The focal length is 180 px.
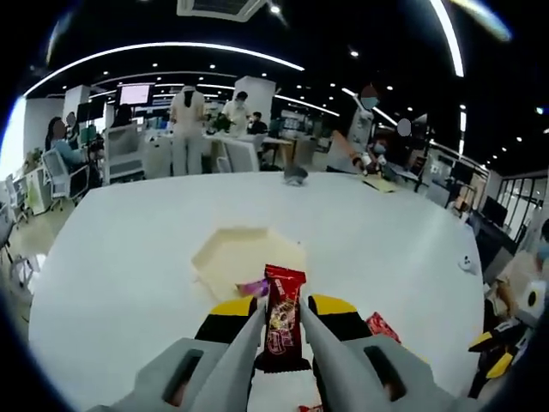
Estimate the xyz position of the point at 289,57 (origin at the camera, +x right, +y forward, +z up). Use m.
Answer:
(0.248, 3.096, 3.572)

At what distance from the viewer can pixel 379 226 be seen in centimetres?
60.2

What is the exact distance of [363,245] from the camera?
47.5 cm

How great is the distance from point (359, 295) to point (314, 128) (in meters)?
5.702

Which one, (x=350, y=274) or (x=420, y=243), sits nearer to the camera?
(x=350, y=274)

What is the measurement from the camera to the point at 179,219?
0.446 m

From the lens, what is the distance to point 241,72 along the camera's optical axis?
417.3 cm

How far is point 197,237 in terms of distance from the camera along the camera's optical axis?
1.296 feet

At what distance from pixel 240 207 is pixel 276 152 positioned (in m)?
3.533

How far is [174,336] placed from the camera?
18.2 centimetres

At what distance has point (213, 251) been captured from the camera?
339mm

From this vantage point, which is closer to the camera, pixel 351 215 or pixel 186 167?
pixel 351 215

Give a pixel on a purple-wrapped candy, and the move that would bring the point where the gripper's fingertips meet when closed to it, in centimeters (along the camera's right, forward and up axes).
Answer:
(254,286), offset (-3.7, 15.1, -6.9)

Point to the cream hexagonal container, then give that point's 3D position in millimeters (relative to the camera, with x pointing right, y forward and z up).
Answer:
(232, 254), at (-94, 352, -86)

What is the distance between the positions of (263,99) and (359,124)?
14.962 ft

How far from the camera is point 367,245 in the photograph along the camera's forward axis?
476 mm

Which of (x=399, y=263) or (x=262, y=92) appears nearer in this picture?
(x=399, y=263)

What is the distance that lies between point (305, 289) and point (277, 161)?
12.570 ft

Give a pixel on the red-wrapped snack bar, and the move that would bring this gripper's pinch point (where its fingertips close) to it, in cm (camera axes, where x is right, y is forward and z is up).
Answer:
(281, 313), offset (0.5, -1.3, -1.9)

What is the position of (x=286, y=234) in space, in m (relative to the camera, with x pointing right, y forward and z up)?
(0.019, 0.468, -0.059)
